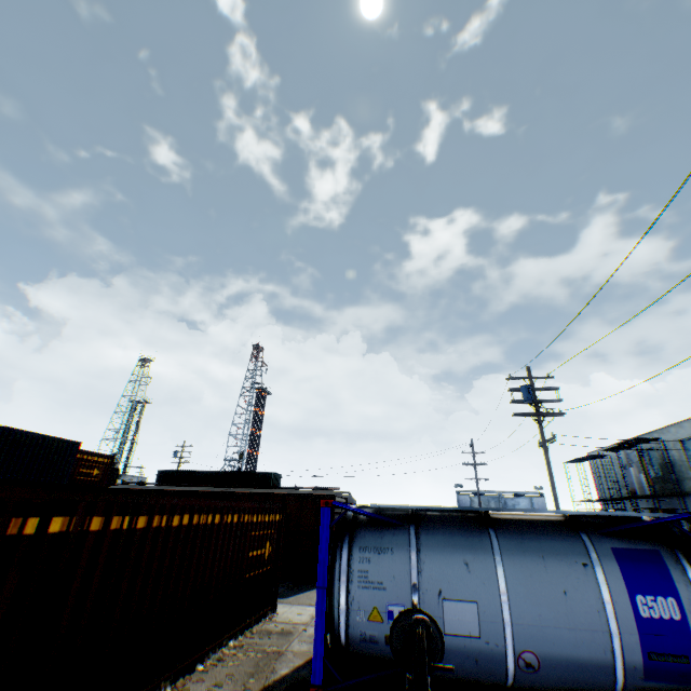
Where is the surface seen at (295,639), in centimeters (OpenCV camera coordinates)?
(-121, 707, 830)

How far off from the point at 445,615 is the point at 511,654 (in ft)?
3.77

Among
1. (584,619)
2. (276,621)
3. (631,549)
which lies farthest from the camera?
(276,621)

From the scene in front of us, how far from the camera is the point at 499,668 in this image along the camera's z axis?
19.1ft

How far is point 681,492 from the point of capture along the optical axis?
1063 inches

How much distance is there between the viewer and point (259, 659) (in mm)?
7160

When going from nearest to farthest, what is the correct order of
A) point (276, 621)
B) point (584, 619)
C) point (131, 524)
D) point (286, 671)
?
point (131, 524) → point (584, 619) → point (286, 671) → point (276, 621)

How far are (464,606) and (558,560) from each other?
1.87m

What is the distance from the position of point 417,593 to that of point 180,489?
15489mm

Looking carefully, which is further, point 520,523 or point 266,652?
point 266,652

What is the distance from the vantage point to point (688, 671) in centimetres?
535

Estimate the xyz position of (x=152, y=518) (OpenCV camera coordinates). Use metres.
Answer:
(-3.20, 2.88, 5.74)

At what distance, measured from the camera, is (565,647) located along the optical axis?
566 centimetres

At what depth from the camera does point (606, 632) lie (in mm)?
5613

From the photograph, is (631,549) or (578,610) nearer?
(578,610)

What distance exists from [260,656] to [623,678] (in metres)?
6.57

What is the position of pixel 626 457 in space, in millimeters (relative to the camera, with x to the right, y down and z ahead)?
(23697, 9415, 29109)

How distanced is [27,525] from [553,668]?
791 centimetres

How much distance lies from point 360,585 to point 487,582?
229 centimetres

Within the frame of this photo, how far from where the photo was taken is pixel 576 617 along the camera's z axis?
18.9 feet

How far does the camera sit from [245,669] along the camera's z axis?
21.9 ft

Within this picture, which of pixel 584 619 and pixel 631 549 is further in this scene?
pixel 631 549

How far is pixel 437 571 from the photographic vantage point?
250 inches
